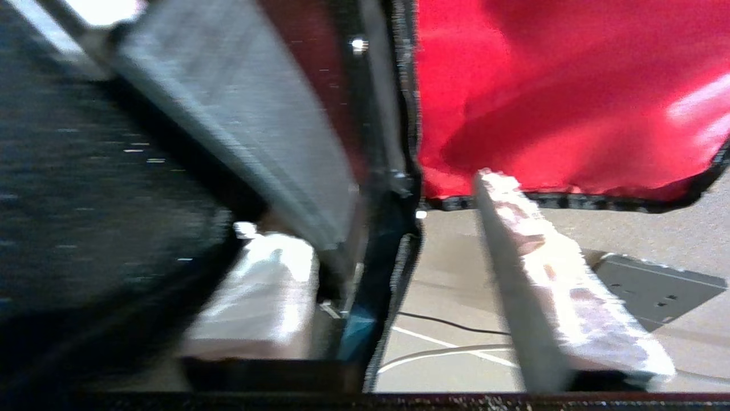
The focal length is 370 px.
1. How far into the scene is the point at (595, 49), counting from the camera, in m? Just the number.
0.194
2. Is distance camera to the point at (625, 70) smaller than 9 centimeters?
no
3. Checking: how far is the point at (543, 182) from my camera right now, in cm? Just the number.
27.8
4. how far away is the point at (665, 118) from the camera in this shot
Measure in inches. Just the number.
8.4
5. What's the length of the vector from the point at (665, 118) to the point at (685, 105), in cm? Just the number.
1.1
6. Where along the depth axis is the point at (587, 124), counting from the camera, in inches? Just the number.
9.0
